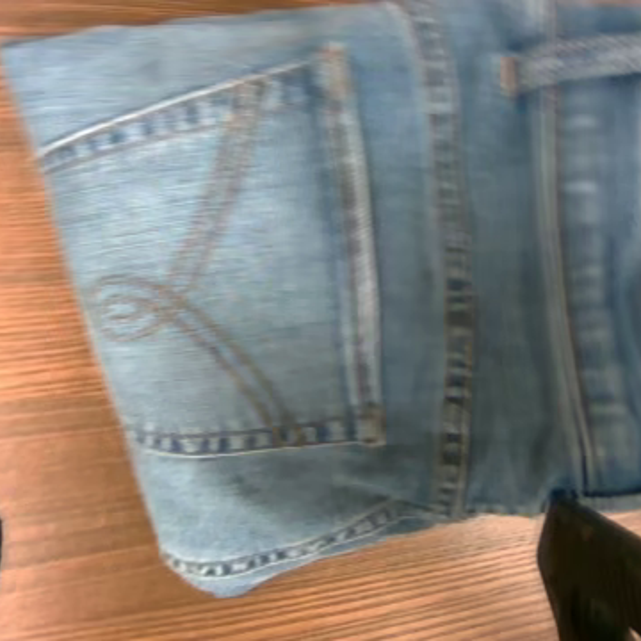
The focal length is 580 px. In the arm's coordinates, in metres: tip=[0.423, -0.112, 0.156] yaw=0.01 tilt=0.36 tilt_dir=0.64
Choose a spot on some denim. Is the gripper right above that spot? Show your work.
Denim: at (365, 184)
Going straight down, the gripper lands at: (164, 319)
Error right in the picture ≈ 0.081 m
Error up in the picture ≈ 0.054 m
Picture right, in the arm's axes = (cos(yaw), sin(yaw)) = (cos(0.01), sin(0.01)) = (1.000, 0.010)
Picture up, in the arm's axes = (-sin(yaw), cos(yaw)) = (-0.010, 1.000)
Move = error right · picture right + error up · picture up = 0.081 · (1.000, 0.010) + 0.054 · (-0.010, 1.000) = (0.080, 0.055) m
Goal = tip + move = (0.423, -0.112) + (0.080, 0.055) = (0.503, -0.057) m
Length of the move = √(0.080² + 0.055²) = 0.097 m
Lined up (within 0.02 m)? 0.097 ≥ 0.02, so no
